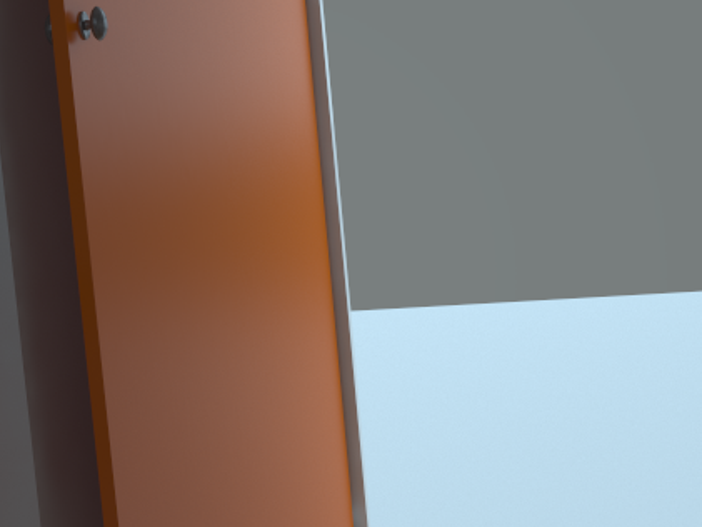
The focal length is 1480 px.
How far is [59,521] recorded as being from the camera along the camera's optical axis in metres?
1.84

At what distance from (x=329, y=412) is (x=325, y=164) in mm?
427

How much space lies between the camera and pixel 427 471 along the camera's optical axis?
8718 mm

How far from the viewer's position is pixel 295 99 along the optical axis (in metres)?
2.44

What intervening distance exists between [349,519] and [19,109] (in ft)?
3.56

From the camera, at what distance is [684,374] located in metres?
11.1

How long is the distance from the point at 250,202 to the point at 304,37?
0.41 meters

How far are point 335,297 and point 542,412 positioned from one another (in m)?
7.68

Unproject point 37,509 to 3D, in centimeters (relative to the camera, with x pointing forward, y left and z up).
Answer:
(178, 38, -30)

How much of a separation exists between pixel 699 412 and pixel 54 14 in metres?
8.53

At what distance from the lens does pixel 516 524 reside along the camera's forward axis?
24.6ft

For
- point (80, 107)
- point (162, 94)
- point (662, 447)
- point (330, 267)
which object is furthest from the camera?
point (662, 447)

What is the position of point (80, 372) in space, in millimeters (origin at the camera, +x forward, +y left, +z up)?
(1937, 358, -145)

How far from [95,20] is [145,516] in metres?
0.61

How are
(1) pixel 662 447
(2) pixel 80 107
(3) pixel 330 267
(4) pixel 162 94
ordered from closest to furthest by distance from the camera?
(2) pixel 80 107 → (4) pixel 162 94 → (3) pixel 330 267 → (1) pixel 662 447

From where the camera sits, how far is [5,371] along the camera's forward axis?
1.77m

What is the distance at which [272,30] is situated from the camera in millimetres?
2353

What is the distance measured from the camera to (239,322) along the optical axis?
2148mm

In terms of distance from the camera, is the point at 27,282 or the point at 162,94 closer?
the point at 27,282

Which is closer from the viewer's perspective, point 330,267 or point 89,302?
point 89,302

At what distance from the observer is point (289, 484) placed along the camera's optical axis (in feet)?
7.57

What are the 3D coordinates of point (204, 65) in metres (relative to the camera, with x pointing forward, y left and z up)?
(2.08, 0.21, 0.28)

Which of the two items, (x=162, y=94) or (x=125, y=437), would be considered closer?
(x=125, y=437)
